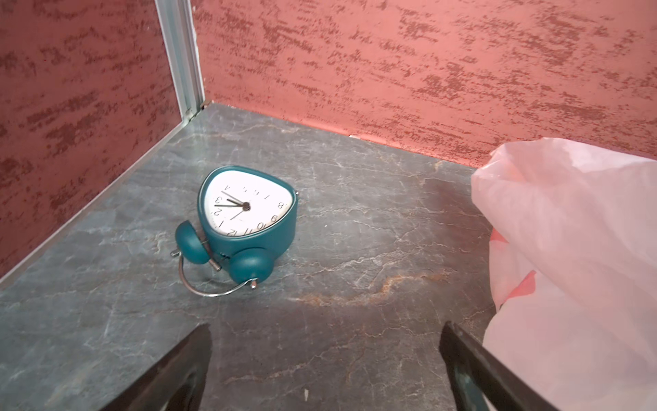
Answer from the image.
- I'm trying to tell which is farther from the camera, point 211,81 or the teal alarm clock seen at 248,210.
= point 211,81
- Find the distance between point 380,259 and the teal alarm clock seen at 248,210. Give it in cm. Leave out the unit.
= 14.8
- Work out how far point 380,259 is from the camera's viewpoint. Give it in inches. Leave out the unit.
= 10.1
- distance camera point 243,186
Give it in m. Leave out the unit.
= 0.223
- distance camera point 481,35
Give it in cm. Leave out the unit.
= 33.6
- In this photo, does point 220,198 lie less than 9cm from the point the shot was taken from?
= No.
